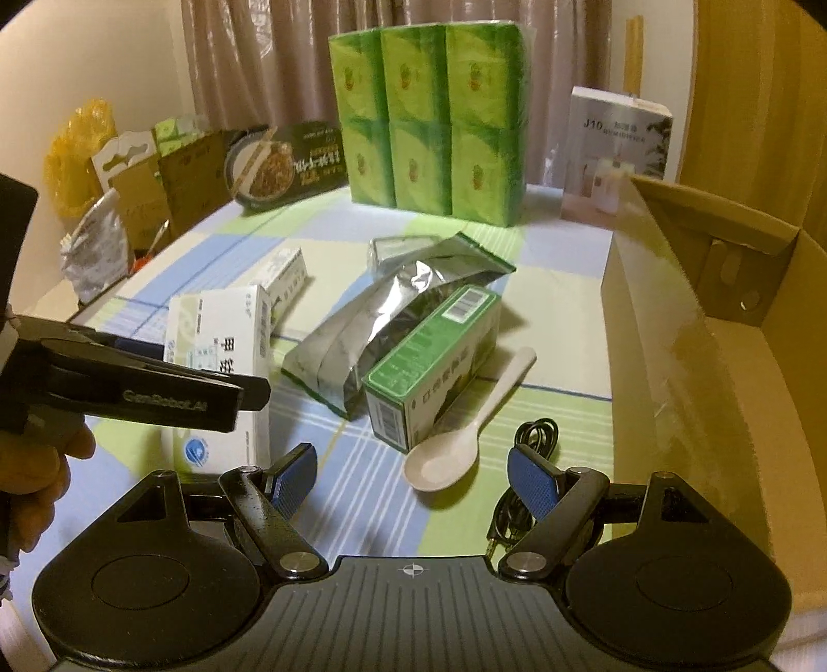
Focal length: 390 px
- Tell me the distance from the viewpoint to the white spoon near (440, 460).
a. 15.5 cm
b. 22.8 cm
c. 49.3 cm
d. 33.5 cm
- b
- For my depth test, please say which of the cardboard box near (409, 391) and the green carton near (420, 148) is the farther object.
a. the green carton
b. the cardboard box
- a
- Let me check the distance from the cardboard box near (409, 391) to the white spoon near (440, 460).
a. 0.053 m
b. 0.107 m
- a
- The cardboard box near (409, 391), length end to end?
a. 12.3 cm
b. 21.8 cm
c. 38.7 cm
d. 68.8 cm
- a
